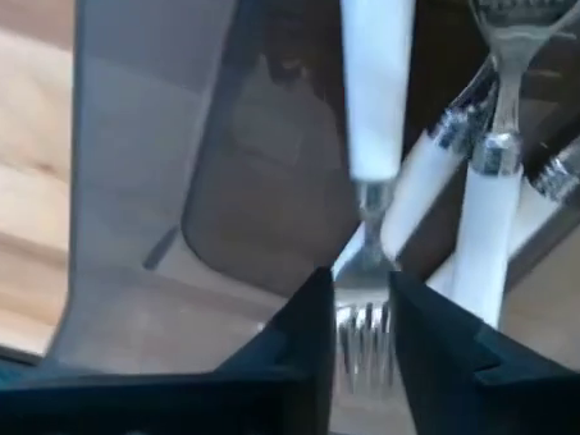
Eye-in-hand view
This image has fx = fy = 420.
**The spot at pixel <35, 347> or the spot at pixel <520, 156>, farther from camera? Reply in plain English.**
The spot at pixel <35, 347>.

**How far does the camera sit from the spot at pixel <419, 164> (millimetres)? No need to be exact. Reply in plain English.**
Looks like 111 millimetres.

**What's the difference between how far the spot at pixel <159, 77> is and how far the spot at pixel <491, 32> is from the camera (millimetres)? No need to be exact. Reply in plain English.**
That's about 35 millimetres.

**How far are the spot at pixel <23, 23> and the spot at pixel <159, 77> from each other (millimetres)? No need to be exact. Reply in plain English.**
39 millimetres or so.

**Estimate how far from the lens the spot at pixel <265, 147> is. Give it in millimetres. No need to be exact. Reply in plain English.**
133 millimetres, roughly.

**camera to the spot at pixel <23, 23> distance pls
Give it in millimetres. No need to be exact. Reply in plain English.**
About 124 millimetres from the camera.

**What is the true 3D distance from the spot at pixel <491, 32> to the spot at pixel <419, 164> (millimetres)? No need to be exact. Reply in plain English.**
36 millimetres

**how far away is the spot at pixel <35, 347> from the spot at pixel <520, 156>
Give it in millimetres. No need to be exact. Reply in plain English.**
Straight line: 258 millimetres.

